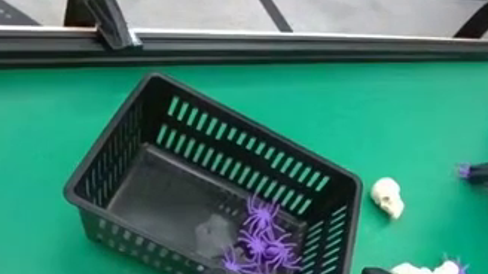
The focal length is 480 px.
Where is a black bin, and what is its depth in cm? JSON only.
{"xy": [213, 207], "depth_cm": 33.4}
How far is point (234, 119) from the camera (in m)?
0.308
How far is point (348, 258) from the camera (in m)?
0.285
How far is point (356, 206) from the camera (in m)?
0.307
